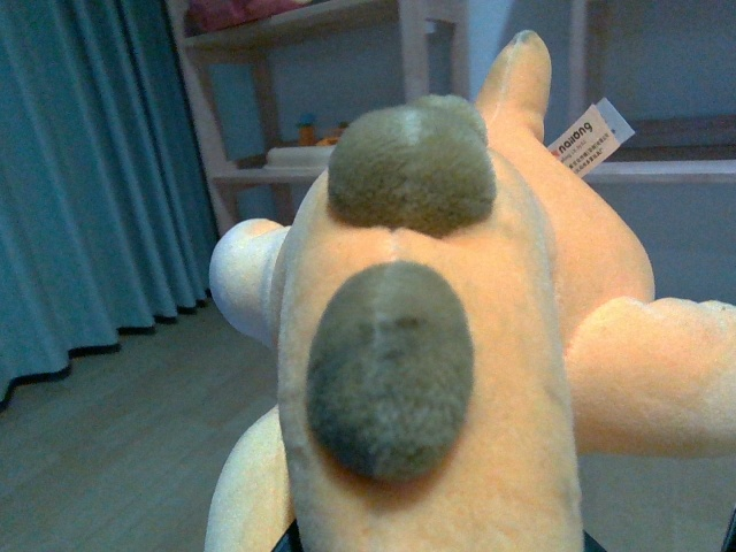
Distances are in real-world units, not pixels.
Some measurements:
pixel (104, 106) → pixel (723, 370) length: 1.6 metres.
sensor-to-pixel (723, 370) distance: 0.1 metres.
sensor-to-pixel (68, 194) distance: 1.3 metres.
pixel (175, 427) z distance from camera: 1.0 metres.
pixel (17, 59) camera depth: 1.1 metres.
